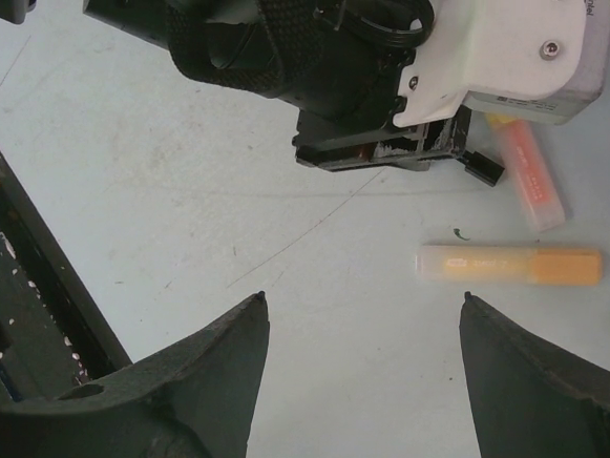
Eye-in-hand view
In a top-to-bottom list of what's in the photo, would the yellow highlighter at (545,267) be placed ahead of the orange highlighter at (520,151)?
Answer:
No
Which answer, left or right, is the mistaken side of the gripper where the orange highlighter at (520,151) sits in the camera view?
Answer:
Left
